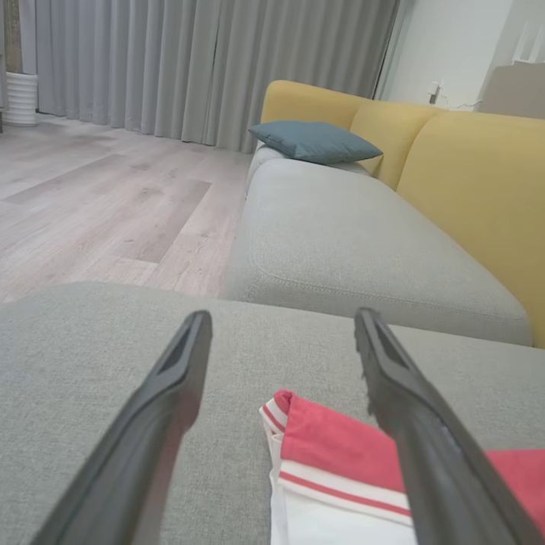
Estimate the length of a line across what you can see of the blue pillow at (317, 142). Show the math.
Real span ≈ 54.7 cm
Endpoints: (259, 139), (375, 146)
Apparent span = √((375 − 259)² + (146 − 139)²) = 116 px
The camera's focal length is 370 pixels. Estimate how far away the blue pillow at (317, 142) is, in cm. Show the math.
Distance from the camera = focal length × real span / apparent span = 370 × 54.7 / 116 = 174.5 cm
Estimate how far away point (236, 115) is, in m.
3.449
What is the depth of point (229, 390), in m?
0.301
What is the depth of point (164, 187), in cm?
205.7
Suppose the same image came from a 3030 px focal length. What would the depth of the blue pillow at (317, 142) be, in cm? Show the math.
Distance from the camera = focal length × real span / apparent span = 3030 × 54.7 / 116 = 1428.8 cm
